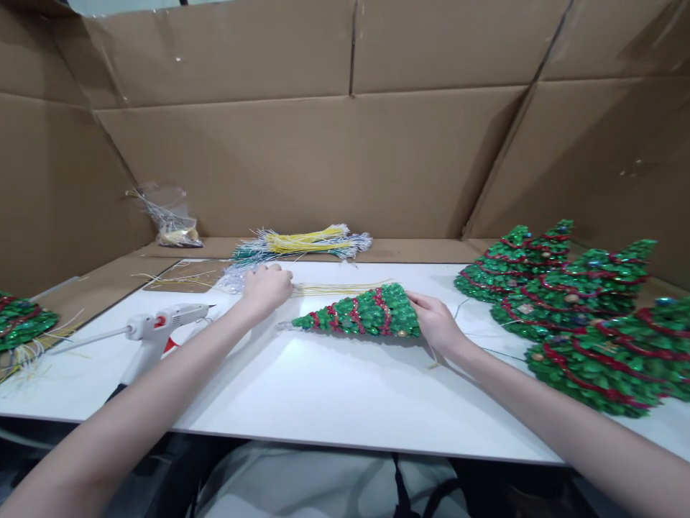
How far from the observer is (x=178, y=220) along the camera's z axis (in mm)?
609

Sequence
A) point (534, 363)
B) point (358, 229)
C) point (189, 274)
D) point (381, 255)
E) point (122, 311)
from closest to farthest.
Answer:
point (534, 363) < point (122, 311) < point (189, 274) < point (381, 255) < point (358, 229)

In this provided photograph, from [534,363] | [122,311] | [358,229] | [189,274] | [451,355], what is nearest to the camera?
[451,355]

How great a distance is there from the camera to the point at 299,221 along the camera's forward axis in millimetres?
666

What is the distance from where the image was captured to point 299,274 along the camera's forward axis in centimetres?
49.4

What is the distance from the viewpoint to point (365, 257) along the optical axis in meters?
0.590

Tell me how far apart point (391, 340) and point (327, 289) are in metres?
0.164

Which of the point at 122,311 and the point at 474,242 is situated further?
the point at 474,242

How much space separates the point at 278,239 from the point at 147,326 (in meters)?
0.367

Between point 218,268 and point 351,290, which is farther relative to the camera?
point 218,268

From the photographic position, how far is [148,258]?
0.532 m

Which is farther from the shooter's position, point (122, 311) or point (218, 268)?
point (218, 268)

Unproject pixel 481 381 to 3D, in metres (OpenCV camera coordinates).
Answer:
(0.142, 0.171, 0.263)

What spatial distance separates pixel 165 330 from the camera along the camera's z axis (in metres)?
0.256

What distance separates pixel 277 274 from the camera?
13.97 inches

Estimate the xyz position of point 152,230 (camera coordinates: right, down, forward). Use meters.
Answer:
(-0.606, -0.118, 0.628)

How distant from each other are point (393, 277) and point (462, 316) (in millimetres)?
153

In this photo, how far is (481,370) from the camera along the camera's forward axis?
0.260 metres

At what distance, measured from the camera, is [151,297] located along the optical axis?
1.288 ft

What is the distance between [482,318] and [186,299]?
0.525m

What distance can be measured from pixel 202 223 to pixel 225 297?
41.6 centimetres

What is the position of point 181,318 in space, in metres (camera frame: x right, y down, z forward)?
(-0.220, 0.107, 0.276)

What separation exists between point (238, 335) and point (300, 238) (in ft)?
1.285
